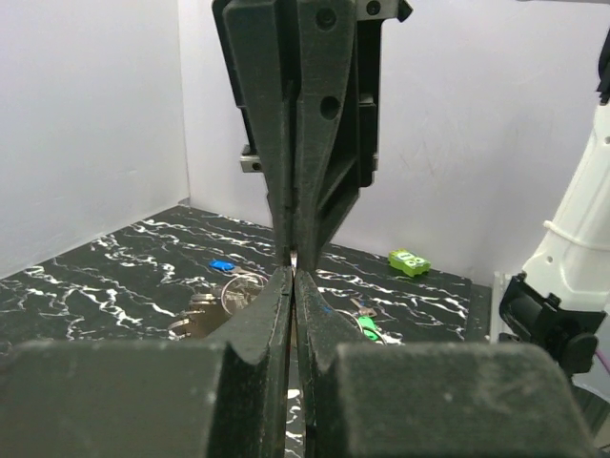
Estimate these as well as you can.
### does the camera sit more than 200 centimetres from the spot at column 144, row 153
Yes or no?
No

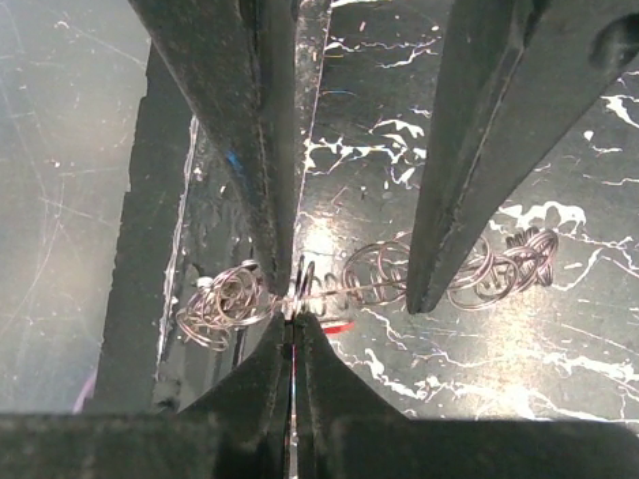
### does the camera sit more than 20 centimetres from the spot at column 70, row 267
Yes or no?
Yes

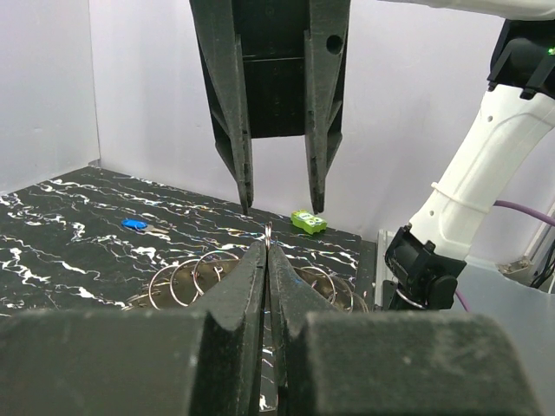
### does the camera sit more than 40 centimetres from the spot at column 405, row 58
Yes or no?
Yes

